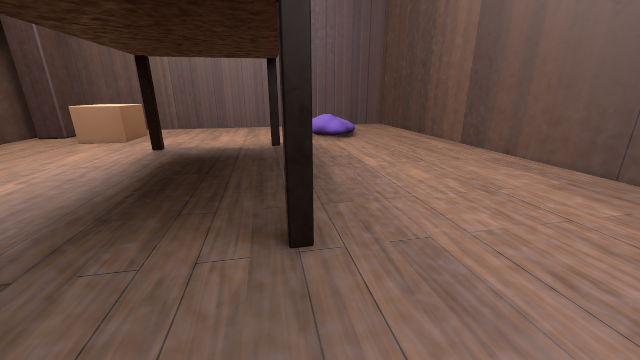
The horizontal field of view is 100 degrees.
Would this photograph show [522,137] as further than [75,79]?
No

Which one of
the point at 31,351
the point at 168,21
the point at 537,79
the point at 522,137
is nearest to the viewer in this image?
the point at 31,351

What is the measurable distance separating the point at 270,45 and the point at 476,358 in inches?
63.59

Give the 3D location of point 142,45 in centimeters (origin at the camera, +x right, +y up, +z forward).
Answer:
(-99.3, 75.3, 152.1)

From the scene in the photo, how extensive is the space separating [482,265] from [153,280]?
2.561 feet

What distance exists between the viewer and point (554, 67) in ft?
5.050

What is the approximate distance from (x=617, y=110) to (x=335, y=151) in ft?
4.868

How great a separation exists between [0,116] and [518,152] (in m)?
4.172

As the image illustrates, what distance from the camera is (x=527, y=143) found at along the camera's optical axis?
1.727 metres

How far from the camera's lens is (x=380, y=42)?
3.639 meters

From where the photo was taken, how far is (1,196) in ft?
3.756

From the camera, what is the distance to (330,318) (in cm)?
51.2

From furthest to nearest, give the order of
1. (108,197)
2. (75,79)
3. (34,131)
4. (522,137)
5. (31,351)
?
1. (75,79)
2. (34,131)
3. (522,137)
4. (108,197)
5. (31,351)

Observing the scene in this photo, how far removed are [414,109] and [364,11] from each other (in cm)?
154.2

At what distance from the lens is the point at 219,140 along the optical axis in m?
2.530

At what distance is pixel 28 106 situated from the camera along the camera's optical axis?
2538 mm

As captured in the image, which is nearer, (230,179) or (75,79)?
(230,179)

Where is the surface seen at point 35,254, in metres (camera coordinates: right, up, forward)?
(-0.758, -0.199, 0.724)

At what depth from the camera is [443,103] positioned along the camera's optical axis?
251.0 centimetres

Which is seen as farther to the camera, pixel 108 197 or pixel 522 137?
pixel 522 137

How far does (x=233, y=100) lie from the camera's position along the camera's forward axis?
3494 millimetres

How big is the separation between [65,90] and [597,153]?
420.9 centimetres

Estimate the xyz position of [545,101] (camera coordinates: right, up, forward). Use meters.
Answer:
(1.328, 0.462, 1.600)
